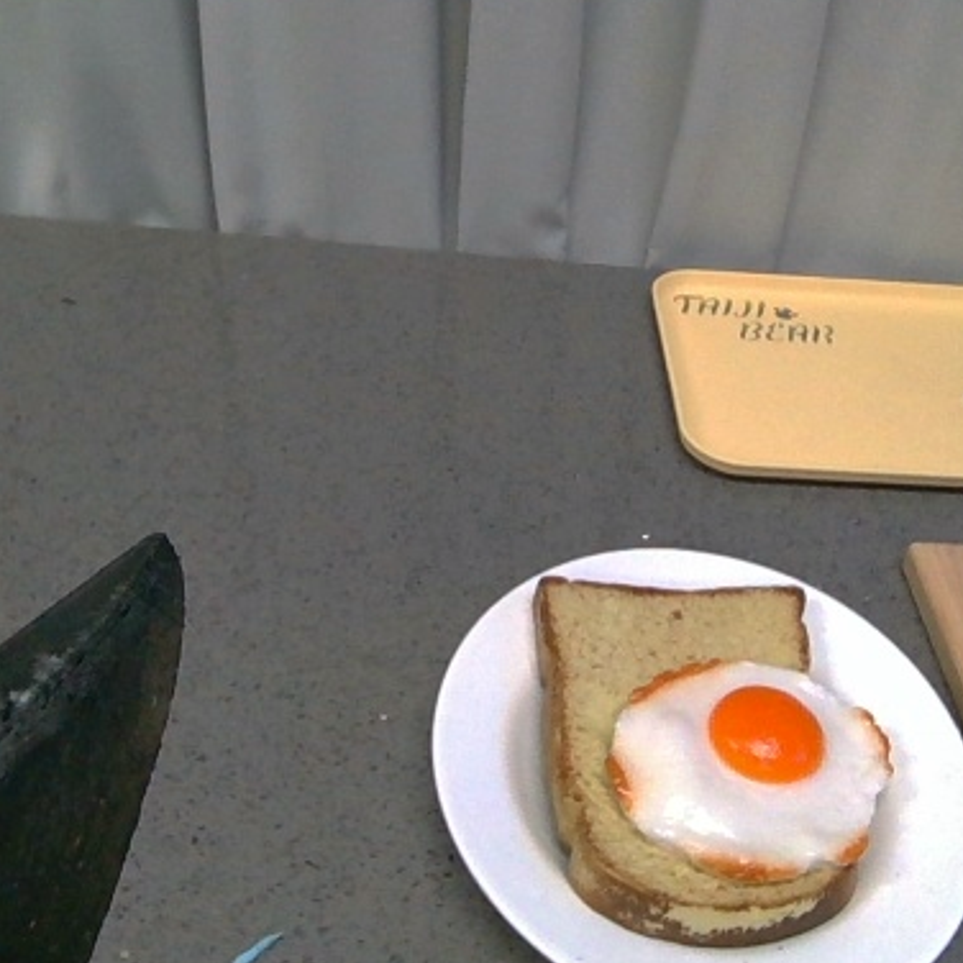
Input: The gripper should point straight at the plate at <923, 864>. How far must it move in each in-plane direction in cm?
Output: right 13.1cm and down 24.1cm
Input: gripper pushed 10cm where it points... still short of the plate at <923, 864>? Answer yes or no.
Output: yes
